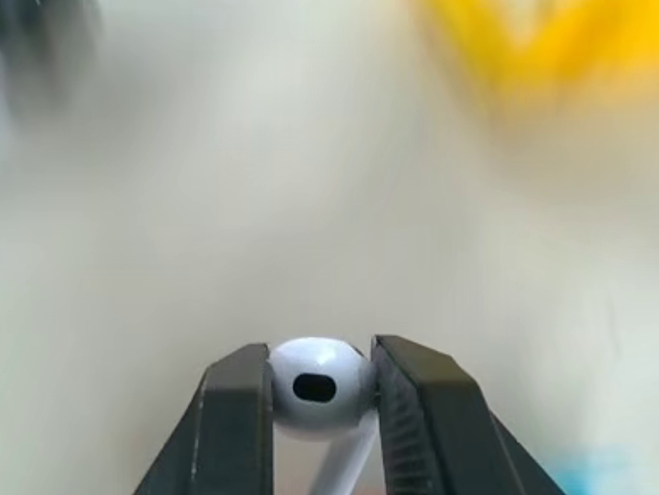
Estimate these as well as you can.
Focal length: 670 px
What is the depth value of pixel [317, 490]?
Roughly 0.11 m
please estimate depth for pixel [205, 468]
Roughly 0.07 m
Can you tell how far pixel [155, 483] is from the camera?
Roughly 0.07 m
Which sits closer to the camera, pixel [300, 424] or pixel [188, 492], in this frame?
Pixel [188, 492]
